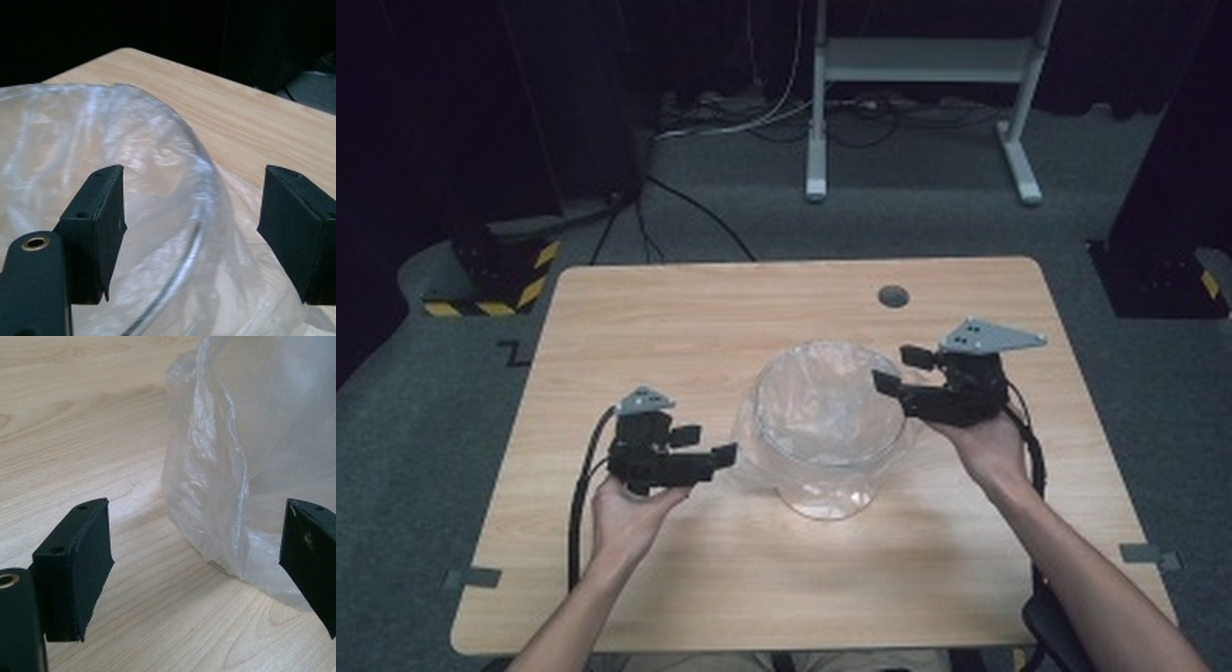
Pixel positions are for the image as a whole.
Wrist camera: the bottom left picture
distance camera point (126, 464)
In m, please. Somewhere near 0.234 m.
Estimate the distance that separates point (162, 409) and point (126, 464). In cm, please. About 7.8 cm.
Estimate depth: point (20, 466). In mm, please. The depth is 203 mm.
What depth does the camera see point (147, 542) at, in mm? Roughly 205 mm.
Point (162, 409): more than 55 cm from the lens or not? No
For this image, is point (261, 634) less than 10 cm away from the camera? No
